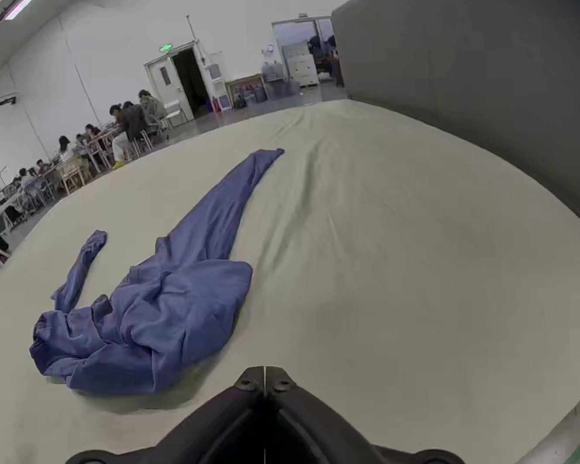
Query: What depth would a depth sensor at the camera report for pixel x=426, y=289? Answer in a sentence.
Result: That's 24.7 cm.
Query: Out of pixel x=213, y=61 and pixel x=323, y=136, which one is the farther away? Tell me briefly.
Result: Pixel x=213, y=61, by depth.
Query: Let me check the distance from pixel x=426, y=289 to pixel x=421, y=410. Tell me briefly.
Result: 13.2 cm or so.
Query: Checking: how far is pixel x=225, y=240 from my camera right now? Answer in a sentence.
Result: The camera is 37.1 cm from pixel x=225, y=240.
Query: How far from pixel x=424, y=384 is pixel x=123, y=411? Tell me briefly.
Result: Looks like 30.7 cm.
